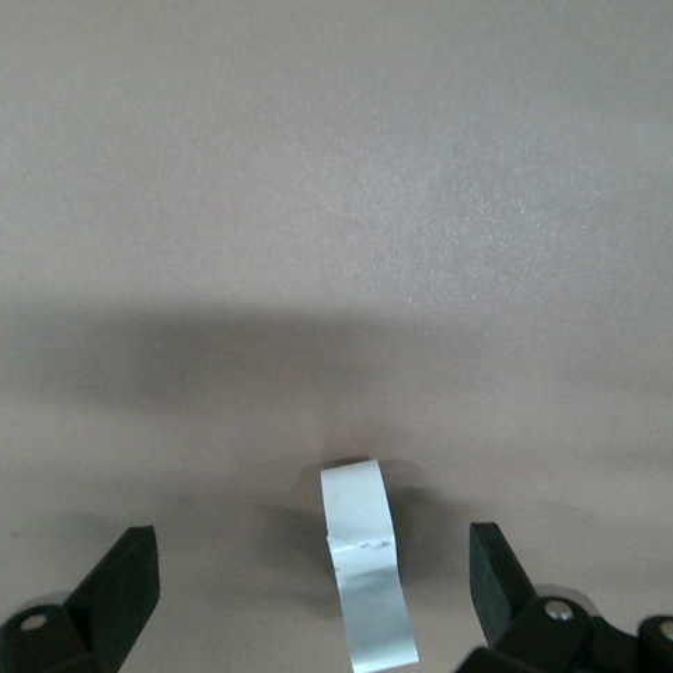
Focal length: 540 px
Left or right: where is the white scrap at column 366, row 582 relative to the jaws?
right
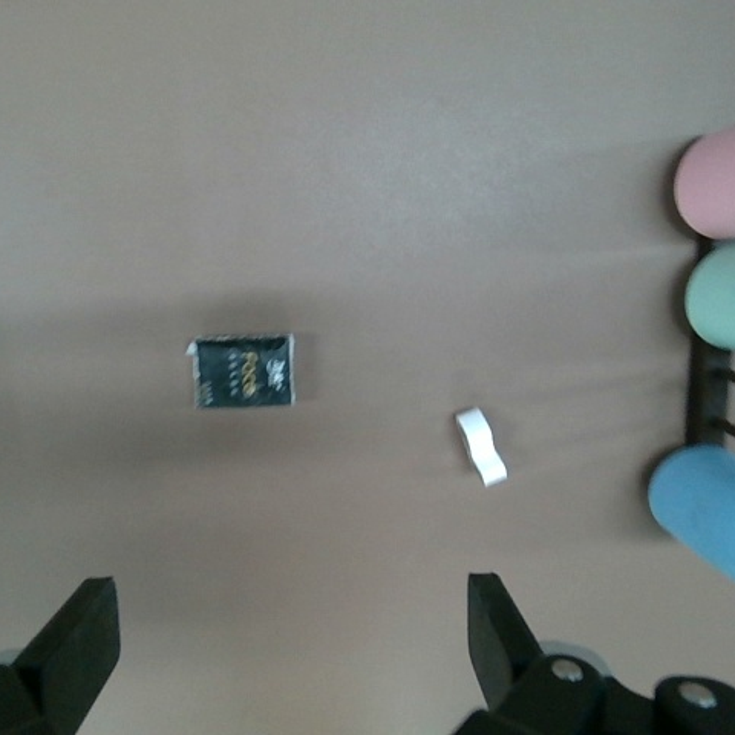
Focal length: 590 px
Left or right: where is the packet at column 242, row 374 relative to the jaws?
left
